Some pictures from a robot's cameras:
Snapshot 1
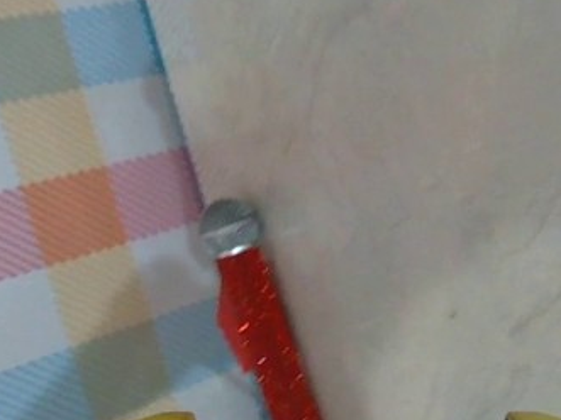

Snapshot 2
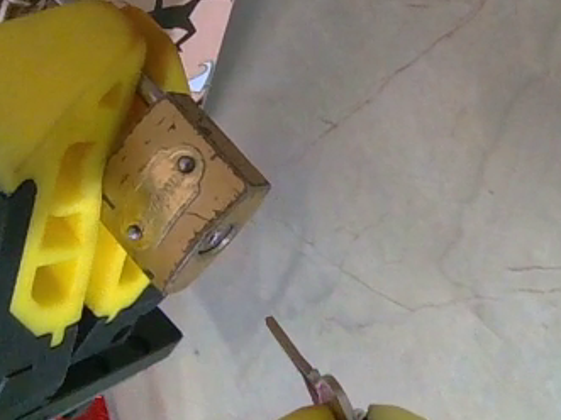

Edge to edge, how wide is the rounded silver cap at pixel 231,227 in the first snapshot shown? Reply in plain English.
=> 1.9 inches or so.
